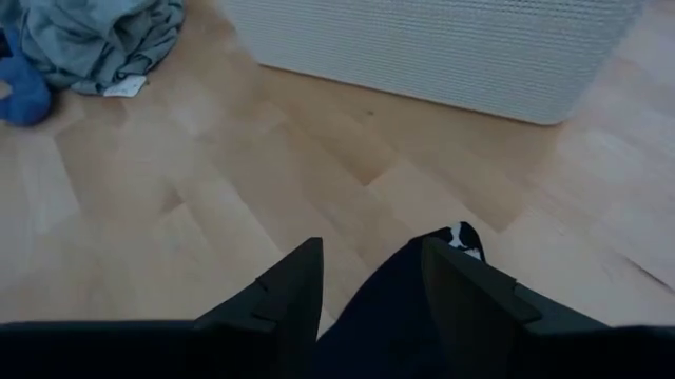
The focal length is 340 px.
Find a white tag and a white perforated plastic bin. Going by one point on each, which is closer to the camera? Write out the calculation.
White tag: at (124, 90), depth ≈ 41.8 cm
White perforated plastic bin: at (500, 57), depth ≈ 24.1 cm
Comparison: 24.1 < 41.8
Closer: white perforated plastic bin
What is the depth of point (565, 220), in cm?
24.3
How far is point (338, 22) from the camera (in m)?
0.28
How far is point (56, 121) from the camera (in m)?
0.42
